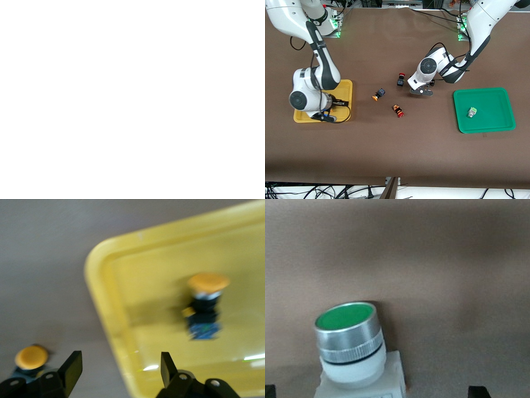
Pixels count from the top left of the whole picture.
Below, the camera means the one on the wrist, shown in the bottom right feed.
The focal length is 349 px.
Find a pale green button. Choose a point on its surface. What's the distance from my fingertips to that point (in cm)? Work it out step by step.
Where the fingertips would meet: at (372, 396), depth ≈ 16.4 cm
Pale green button: at (349, 355), depth ≈ 14.2 cm
Ahead = object depth − fingertip depth = 14.2 − 16.4 = -2.2 cm
Right of the fingertips ≈ -0.8 cm
Down from the fingertips ≈ -2.5 cm
Straight-line distance = √(ahead² + right² + down²) = √((-2.2)² + (-0.8)² + (-2.5)²) = 3.4 cm
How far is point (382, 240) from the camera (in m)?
0.150
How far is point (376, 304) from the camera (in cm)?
15.9
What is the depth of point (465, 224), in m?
0.149
